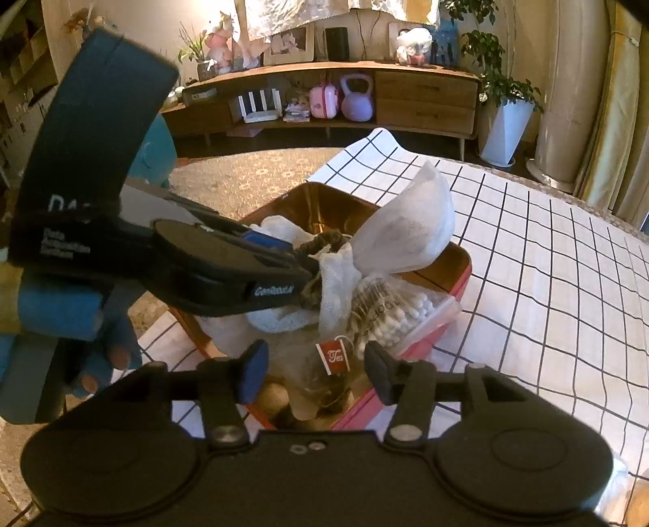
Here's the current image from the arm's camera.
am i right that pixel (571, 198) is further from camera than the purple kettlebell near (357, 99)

no

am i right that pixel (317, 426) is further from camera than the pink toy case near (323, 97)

no

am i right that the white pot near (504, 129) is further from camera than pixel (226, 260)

yes

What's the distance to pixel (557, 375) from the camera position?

The camera is 18.6 centimetres from pixel (557, 375).

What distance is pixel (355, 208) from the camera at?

Roughly 27.6 centimetres.

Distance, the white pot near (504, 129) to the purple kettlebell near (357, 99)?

roughly 76.8 centimetres

